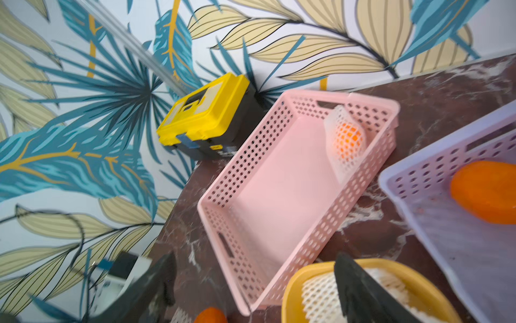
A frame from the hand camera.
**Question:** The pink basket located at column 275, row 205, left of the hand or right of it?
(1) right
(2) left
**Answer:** 1

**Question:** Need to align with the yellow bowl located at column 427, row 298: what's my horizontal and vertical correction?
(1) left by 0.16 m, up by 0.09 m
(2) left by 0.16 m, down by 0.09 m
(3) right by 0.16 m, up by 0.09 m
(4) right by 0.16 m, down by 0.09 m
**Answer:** 4

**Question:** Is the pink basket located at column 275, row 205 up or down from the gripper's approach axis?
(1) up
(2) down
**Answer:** 2

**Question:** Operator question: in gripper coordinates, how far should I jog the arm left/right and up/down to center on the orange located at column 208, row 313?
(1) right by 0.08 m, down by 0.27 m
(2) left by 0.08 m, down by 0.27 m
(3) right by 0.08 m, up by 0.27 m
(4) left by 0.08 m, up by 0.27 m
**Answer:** 2

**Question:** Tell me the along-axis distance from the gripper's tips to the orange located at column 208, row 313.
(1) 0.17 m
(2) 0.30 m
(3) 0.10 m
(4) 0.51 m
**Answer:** 3

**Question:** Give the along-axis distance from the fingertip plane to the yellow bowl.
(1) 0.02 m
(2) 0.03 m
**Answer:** 2

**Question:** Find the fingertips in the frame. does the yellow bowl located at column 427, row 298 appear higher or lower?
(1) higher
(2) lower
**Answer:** 2

